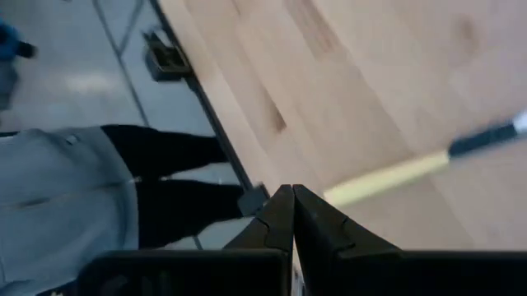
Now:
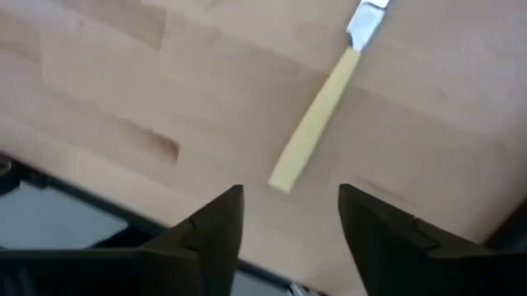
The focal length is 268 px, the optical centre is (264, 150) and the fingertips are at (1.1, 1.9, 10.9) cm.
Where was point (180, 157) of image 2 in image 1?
[282, 133]
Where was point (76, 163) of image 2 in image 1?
[216, 84]
